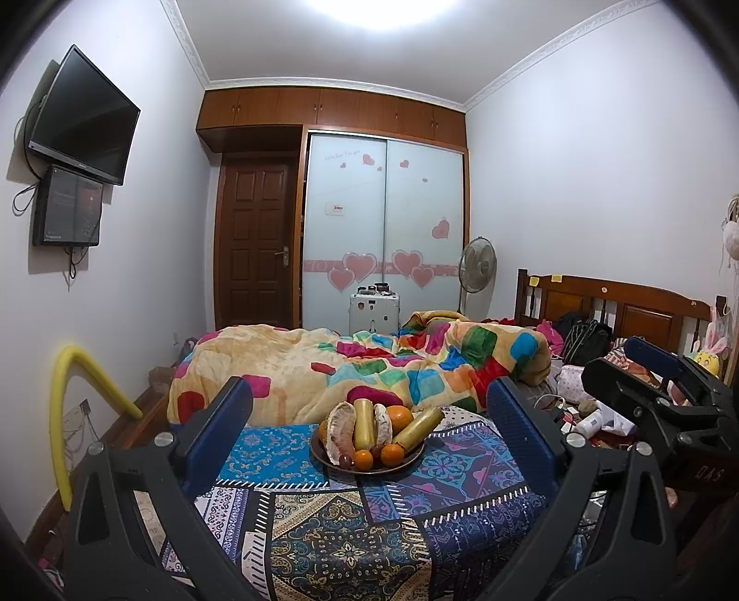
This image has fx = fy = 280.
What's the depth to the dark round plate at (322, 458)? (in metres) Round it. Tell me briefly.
In camera coordinates, the dark round plate at (322, 458) has a depth of 0.4 m.

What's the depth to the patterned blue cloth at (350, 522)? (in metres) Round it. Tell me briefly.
In camera coordinates, the patterned blue cloth at (350, 522) has a depth of 0.3 m.

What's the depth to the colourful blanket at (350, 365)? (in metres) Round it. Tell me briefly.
In camera coordinates, the colourful blanket at (350, 365) has a depth of 0.9 m.

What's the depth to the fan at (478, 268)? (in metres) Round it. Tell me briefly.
In camera coordinates, the fan at (478, 268) has a depth of 2.0 m.

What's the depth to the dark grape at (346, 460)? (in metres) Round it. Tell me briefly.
In camera coordinates, the dark grape at (346, 460) has a depth of 0.4 m.

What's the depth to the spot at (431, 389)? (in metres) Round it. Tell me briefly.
In camera coordinates, the spot at (431, 389) has a depth of 0.8 m.

